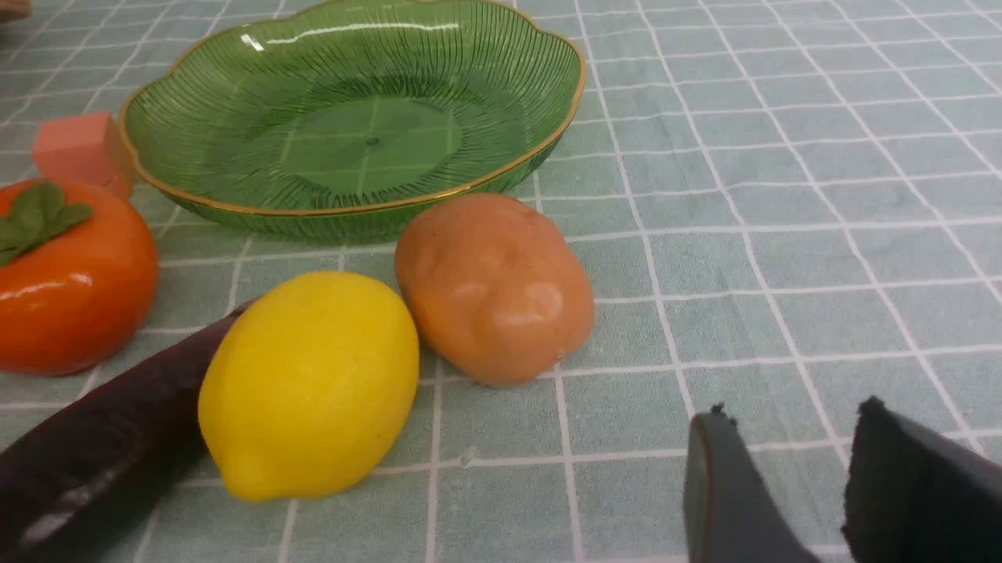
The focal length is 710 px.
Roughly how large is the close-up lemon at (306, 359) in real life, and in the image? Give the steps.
True span ≈ 7.3 cm
Opposite edges: (301, 276), (316, 496)
Span in the image = √((316 − 301)² + (496 − 276)²) = 221 px
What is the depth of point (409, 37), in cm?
46.5
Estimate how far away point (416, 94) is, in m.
0.453
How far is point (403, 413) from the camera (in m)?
0.239
